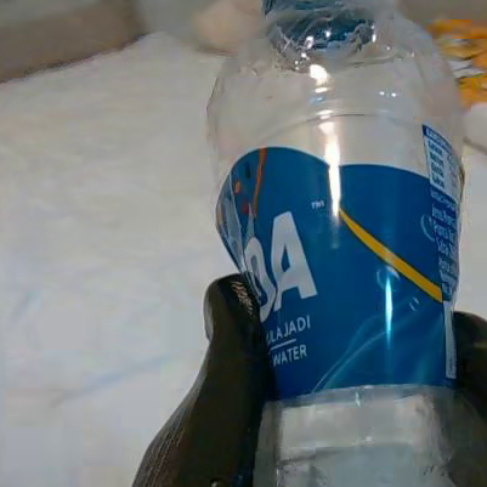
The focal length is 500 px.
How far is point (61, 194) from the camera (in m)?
0.487
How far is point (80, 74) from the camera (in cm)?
94.7
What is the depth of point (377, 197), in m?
0.078
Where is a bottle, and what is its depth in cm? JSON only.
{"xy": [335, 114], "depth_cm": 8.6}
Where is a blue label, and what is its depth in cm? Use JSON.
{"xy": [344, 252], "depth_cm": 7.5}
